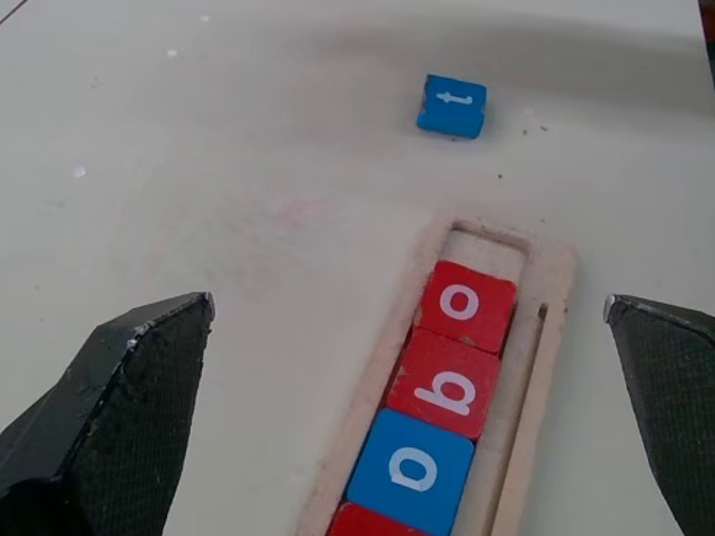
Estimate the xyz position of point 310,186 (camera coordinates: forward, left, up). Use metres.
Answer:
(0.241, 0.020, 0.034)

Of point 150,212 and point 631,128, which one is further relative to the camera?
point 631,128

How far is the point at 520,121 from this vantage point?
0.274 m

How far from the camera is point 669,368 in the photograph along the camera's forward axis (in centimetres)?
8.1

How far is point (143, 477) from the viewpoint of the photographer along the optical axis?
7.2 centimetres

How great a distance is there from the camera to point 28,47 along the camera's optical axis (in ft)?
0.919

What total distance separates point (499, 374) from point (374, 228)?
0.252 ft

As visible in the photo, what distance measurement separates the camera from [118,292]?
8.01 inches

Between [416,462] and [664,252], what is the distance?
0.139m

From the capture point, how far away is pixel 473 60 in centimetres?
30.1

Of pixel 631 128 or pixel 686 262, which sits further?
pixel 631 128

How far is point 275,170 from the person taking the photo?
0.244 metres

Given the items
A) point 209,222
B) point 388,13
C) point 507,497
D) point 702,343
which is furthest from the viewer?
point 388,13

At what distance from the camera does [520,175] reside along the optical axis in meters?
0.252

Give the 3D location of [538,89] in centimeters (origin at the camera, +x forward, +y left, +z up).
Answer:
(29.0, -9.2, 9.1)

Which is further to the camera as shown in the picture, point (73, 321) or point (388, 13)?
point (388, 13)

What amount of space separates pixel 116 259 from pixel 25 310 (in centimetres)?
3.5

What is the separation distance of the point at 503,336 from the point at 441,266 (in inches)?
1.31

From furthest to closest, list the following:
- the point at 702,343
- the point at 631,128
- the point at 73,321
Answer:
1. the point at 631,128
2. the point at 73,321
3. the point at 702,343

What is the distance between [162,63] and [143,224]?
10.0cm

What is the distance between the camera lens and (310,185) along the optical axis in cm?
24.1

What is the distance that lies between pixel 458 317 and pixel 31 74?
229 millimetres

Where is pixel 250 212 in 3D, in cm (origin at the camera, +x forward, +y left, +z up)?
(23.0, 4.3, 2.2)
